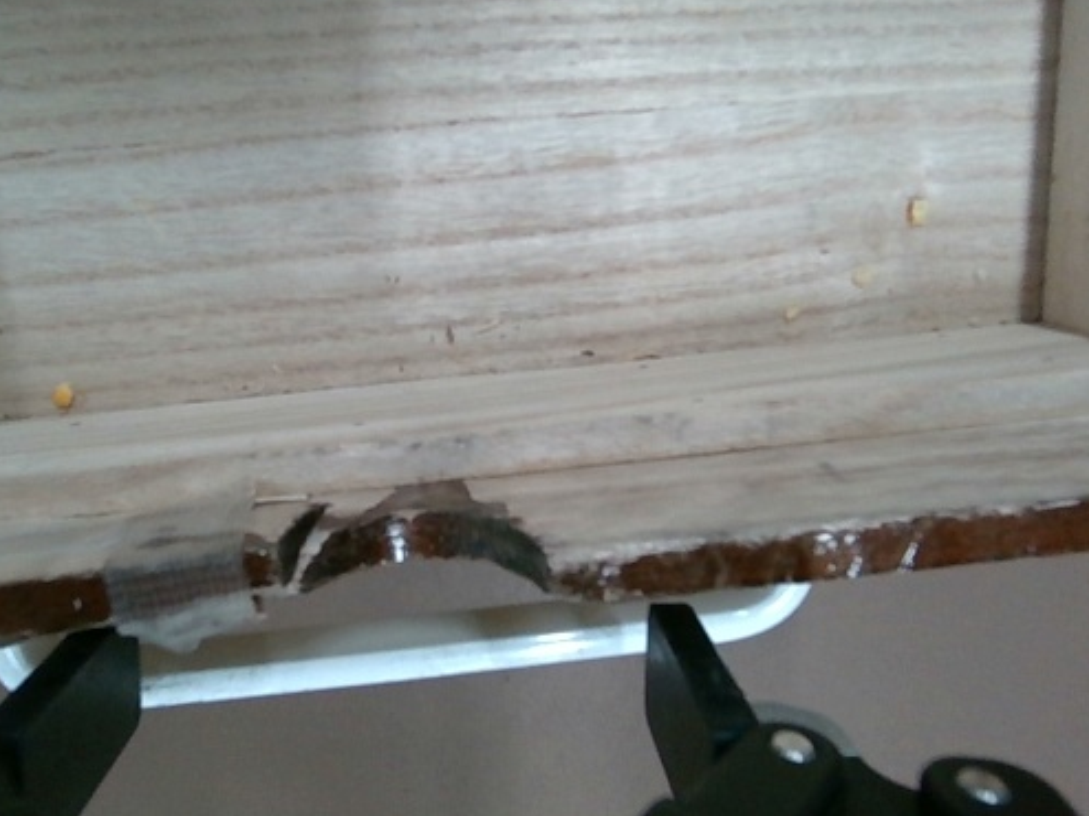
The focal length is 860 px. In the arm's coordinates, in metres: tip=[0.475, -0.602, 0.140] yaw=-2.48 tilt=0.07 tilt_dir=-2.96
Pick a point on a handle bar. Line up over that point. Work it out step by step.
Handle bar: pixel (395, 647)
Spot straight below the gripper: (391, 571)
Offset right in the picture ≈ 0.000 m
Offset up in the picture ≈ -0.009 m
Picture right, in the arm's axes = (cos(yaw), sin(yaw)) = (cos(-2.48), sin(-2.48)) = (-0.789, -0.614)
Picture up, in the arm's axes = (-sin(yaw), cos(yaw)) = (0.614, -0.789)
Move = offset right × picture right + offset up × picture up = 0.000 × (-0.789, -0.614) + (-0.009) × (0.614, -0.789) = (-0.006, 0.007) m
Goal = tip + move = (0.475, -0.602) + (-0.006, 0.007) = (0.469, -0.595) m
Length of the move = √((-0.006)² + 0.007²) = 0.009 m
Lined up already (within 0.02 m)? 0.009 < 0.02, so yes
